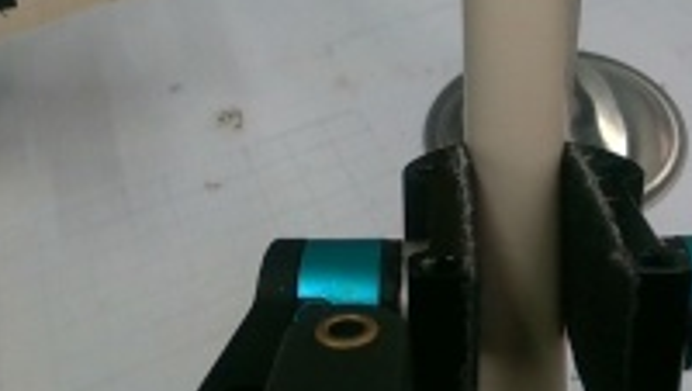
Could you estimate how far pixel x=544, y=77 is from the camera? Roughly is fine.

about 9 centimetres

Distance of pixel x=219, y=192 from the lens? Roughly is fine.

about 43 centimetres

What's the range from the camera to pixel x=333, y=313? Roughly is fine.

about 7 centimetres

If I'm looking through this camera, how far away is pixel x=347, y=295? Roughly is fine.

about 8 centimetres

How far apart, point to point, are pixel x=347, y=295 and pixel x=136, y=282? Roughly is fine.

about 33 centimetres

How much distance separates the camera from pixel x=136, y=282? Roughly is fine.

about 40 centimetres

